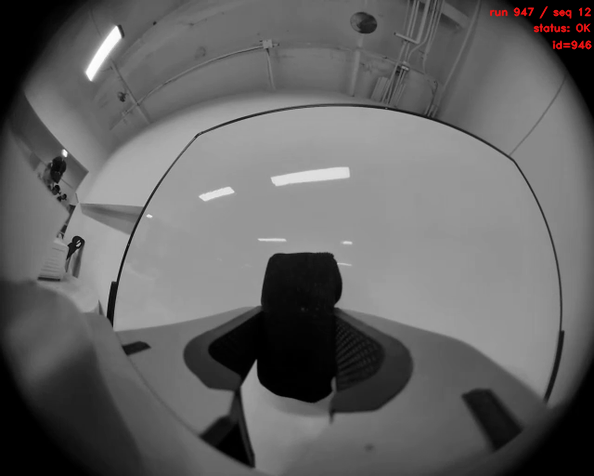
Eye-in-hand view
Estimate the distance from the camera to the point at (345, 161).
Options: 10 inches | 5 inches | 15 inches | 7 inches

7 inches

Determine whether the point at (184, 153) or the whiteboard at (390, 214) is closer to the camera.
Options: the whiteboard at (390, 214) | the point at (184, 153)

the whiteboard at (390, 214)

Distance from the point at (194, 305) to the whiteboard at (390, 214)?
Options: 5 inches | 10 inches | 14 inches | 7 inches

10 inches

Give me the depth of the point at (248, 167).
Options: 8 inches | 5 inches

8 inches

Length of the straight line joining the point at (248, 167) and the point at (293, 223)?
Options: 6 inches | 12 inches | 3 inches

6 inches

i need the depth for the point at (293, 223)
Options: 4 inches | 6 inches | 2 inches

6 inches

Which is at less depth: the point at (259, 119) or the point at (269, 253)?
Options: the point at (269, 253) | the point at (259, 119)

the point at (269, 253)

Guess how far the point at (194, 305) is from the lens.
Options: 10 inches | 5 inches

5 inches

